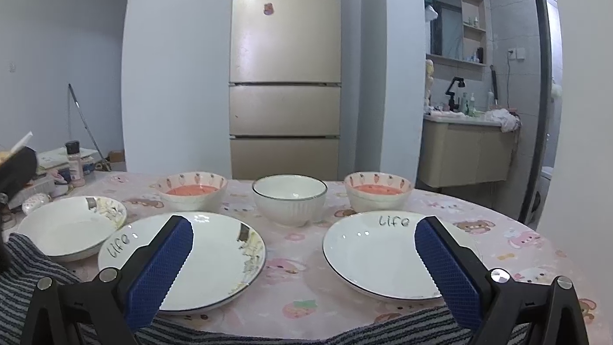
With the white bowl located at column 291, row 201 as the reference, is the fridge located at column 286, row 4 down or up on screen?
Up
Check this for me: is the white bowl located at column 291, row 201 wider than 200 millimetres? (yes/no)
No
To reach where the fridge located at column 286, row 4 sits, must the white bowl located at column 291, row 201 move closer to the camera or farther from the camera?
Farther
